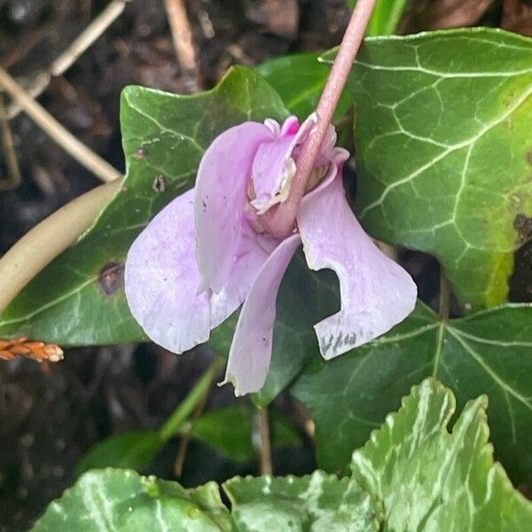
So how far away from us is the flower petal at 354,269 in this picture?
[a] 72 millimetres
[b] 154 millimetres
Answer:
[b]
